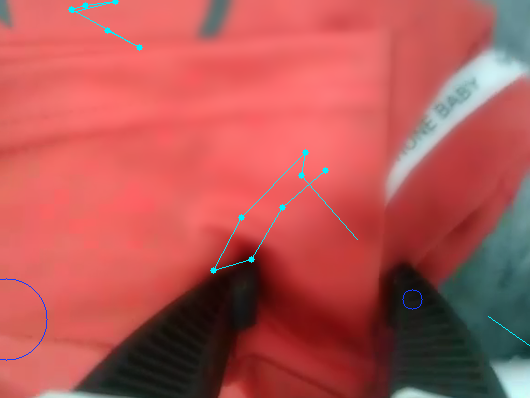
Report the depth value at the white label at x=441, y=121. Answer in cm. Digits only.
11.1
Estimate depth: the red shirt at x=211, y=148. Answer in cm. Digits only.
11.5
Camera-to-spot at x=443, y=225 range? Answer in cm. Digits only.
11.6
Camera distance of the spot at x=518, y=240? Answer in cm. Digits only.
13.1
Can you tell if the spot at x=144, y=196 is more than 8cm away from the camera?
Yes
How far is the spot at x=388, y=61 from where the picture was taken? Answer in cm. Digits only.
10.9
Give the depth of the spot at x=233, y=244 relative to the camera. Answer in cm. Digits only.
12.1
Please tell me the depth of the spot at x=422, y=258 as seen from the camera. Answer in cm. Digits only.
12.0
